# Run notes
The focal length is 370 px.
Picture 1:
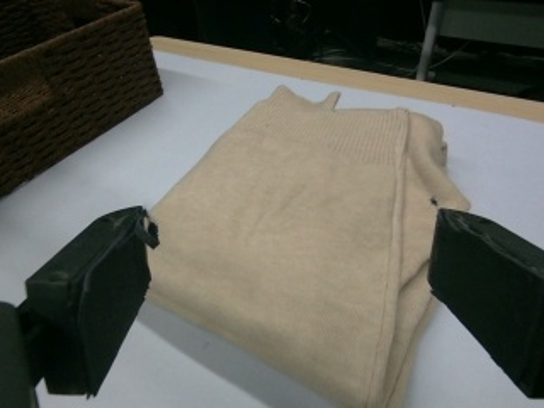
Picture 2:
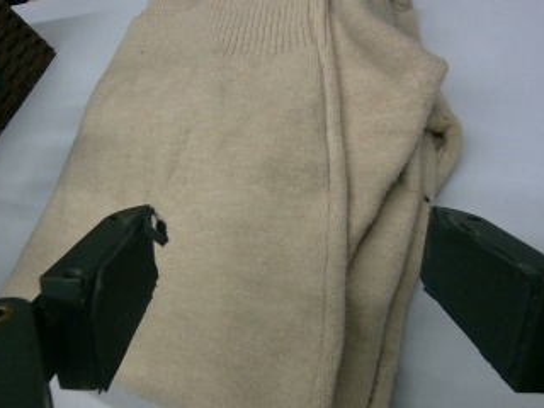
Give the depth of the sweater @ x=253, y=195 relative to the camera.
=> 168 mm
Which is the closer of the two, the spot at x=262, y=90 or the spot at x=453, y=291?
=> the spot at x=453, y=291
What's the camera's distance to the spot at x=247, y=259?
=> 158 mm
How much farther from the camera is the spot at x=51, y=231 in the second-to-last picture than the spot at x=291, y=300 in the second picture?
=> 196 mm
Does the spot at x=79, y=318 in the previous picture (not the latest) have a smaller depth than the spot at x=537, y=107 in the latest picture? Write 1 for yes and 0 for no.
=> 1
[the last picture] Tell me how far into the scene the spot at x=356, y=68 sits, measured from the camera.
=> 180 mm
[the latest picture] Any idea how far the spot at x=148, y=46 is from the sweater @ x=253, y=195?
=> 149 mm
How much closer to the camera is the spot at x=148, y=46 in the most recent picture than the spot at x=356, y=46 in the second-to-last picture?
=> 1640 mm
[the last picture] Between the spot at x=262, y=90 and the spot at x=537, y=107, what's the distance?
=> 133 mm
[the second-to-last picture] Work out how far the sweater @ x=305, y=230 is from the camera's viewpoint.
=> 272 mm
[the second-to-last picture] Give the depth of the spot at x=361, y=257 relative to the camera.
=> 257 mm
